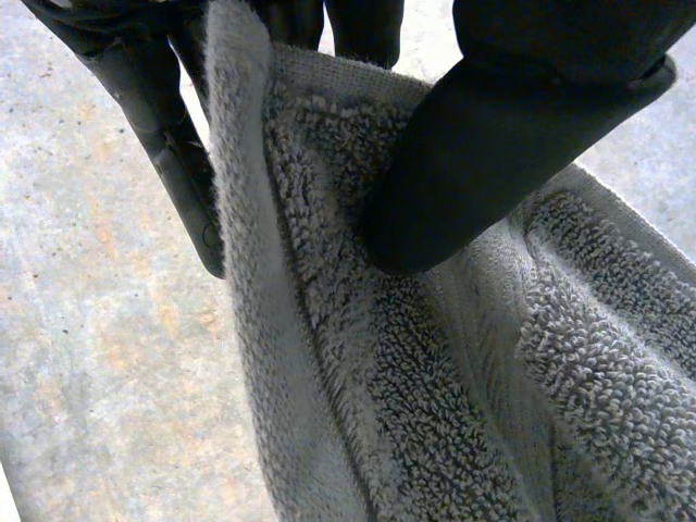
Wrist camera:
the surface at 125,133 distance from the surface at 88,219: 6.0 in.
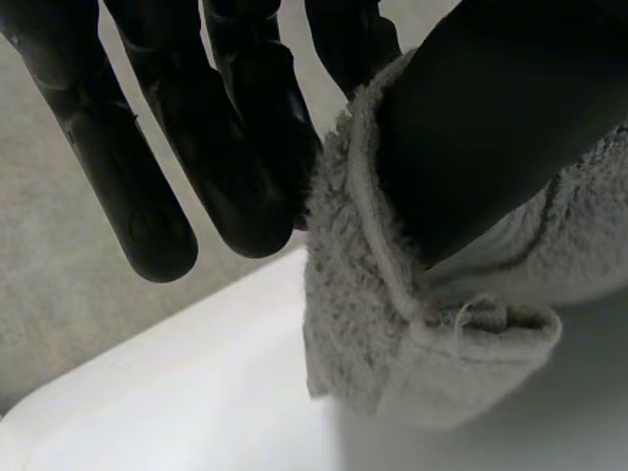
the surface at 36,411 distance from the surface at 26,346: 3.7 in.
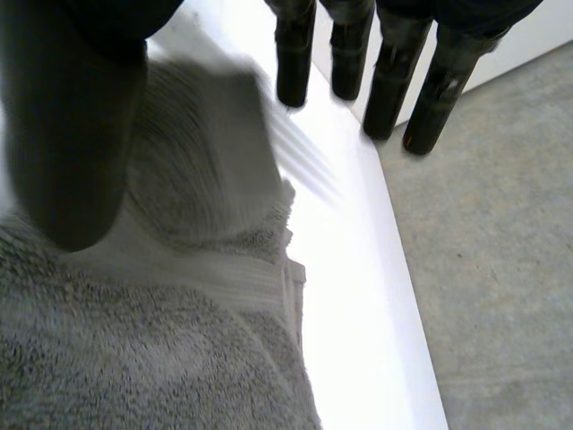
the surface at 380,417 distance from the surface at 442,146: 23.5 in.
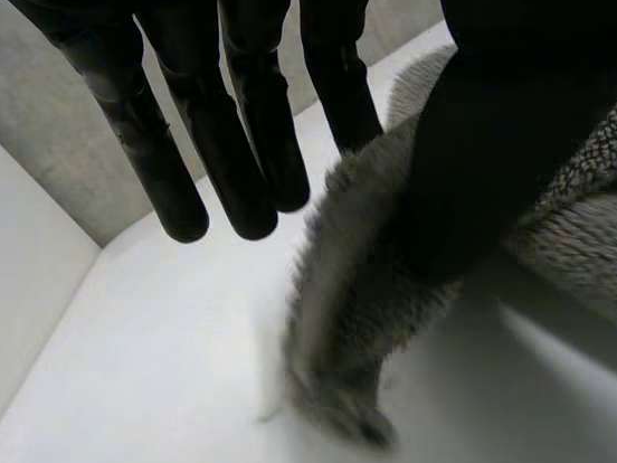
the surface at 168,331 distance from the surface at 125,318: 3.6 in.
